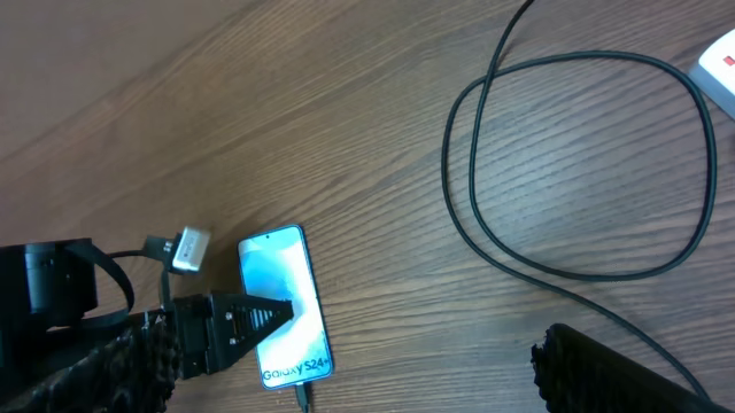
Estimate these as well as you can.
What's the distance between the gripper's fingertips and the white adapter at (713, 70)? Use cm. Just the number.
32.2
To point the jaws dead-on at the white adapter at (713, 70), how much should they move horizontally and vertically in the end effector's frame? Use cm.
24.4 right, then 4.9 up
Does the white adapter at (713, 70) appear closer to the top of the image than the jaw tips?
yes
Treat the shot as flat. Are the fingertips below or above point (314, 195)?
below
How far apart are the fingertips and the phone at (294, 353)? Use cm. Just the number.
32.6
